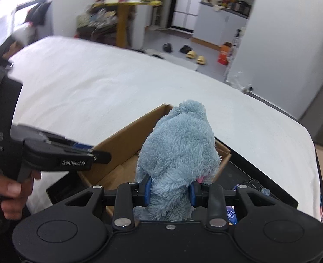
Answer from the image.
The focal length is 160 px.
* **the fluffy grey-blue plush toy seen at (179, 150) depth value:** 11.5 cm
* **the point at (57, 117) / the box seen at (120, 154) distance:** 25.7 cm
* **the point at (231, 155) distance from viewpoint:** 33.6 cm
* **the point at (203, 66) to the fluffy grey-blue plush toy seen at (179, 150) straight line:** 187.2 cm
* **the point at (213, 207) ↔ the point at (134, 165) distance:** 24.6 cm
